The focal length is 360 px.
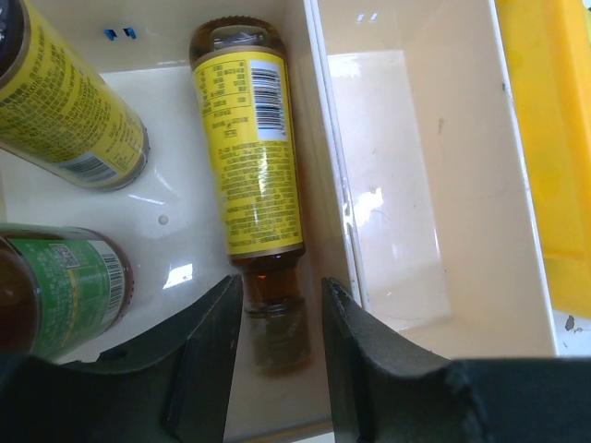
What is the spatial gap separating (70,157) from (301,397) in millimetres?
150

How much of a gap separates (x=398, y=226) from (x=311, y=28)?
0.115 m

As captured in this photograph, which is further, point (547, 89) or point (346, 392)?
point (547, 89)

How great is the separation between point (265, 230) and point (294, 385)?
0.282 ft

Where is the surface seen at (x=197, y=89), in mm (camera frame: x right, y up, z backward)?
(-45, 59, -156)

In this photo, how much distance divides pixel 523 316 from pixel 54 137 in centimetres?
20.0

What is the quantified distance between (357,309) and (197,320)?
0.146ft

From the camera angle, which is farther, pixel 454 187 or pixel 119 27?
pixel 454 187

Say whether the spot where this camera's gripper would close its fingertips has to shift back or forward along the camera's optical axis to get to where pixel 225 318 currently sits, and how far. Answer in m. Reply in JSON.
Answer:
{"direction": "back", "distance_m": 0.036}

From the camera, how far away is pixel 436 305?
0.677 ft

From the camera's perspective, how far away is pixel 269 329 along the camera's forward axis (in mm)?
155

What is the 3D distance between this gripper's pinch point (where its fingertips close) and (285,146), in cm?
5.9

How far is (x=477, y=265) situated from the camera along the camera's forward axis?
183 mm

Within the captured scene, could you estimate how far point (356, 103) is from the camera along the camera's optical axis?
20.1 centimetres

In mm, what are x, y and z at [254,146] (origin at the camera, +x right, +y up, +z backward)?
(-19, 32, -148)

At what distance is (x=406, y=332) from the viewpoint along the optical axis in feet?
0.665

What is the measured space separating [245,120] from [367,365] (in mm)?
114

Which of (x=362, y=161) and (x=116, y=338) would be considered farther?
(x=362, y=161)

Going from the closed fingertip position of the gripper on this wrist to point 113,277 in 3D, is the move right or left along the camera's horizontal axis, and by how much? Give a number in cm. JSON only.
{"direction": "left", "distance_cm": 7.2}

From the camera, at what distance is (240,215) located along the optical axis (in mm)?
150

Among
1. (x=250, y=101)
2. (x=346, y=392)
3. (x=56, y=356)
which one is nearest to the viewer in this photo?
(x=346, y=392)

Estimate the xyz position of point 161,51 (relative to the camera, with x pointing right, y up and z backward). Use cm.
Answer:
(-6.7, 8.3, -17.2)

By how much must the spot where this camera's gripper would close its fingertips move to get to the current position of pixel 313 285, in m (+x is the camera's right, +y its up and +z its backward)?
(0.014, -0.006, -0.029)

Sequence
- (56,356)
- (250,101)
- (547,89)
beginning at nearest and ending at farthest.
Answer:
(56,356) < (250,101) < (547,89)

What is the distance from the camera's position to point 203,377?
0.087 metres

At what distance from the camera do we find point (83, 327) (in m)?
0.129

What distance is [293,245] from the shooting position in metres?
0.154
